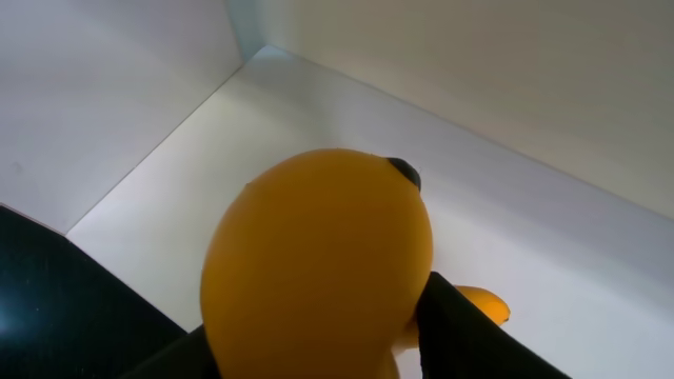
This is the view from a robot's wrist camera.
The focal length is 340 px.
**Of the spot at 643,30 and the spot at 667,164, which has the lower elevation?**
spot at 667,164

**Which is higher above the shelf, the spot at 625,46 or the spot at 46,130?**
spot at 625,46

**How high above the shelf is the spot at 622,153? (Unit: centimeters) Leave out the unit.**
2.9

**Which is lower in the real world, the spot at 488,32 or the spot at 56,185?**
spot at 56,185

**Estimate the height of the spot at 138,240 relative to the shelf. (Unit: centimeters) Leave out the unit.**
0.0

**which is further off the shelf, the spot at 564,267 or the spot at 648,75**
spot at 648,75

